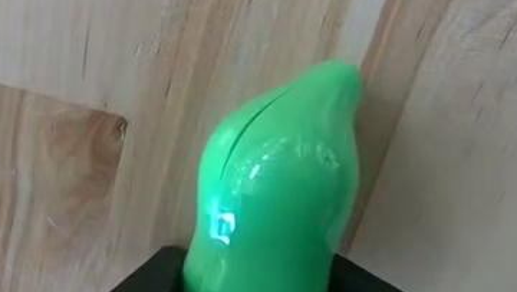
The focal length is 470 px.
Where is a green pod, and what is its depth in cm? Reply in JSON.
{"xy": [279, 179], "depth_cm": 7.6}
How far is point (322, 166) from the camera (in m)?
0.077
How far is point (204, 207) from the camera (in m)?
0.085
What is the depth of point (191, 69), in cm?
9.6
